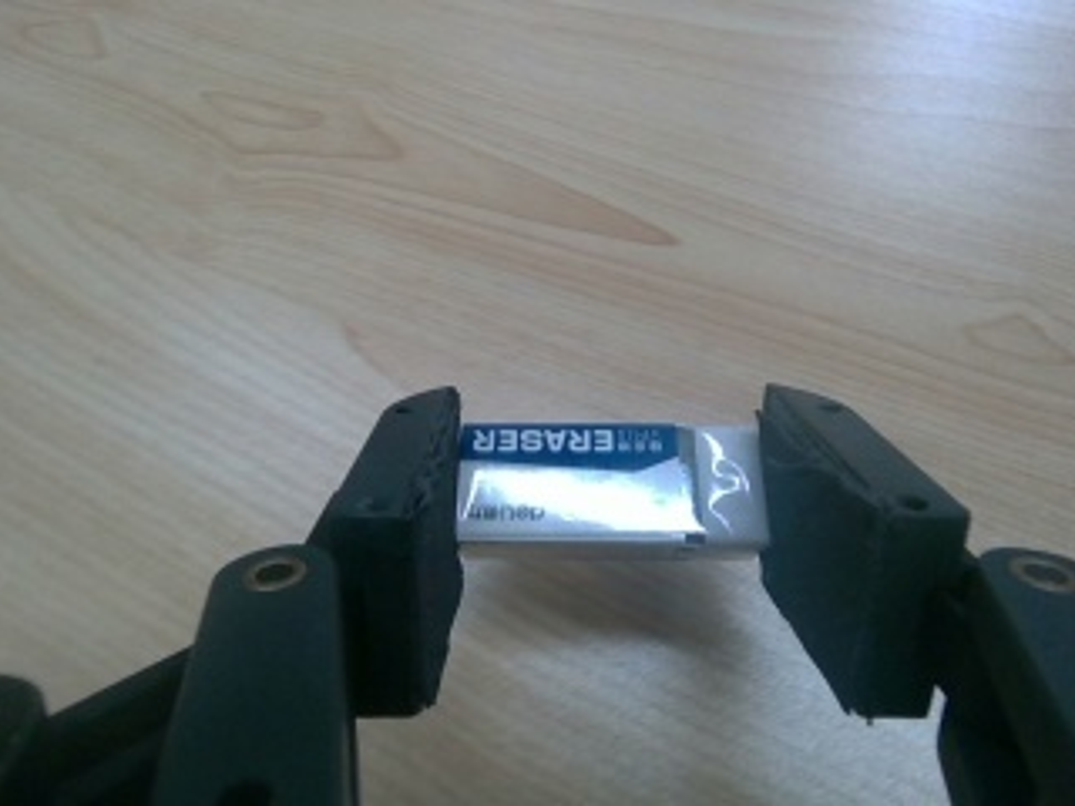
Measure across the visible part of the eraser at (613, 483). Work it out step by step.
True size ≈ 1.6 cm
Endpoints: (613, 424), (613, 555)
Apparent size = 555 − 424 = 131 px
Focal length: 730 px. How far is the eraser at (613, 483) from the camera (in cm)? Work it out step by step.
Depth = focal length × true size ÷ apparent size = 730 × 1.6 ÷ 131 = 8.9 cm
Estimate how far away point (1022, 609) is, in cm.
6.1
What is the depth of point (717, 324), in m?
0.155
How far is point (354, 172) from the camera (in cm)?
17.9
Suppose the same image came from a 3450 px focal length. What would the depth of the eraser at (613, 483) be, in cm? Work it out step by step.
Depth = focal length × true size ÷ apparent size = 3450 × 1.6 ÷ 131 = 42.1 cm
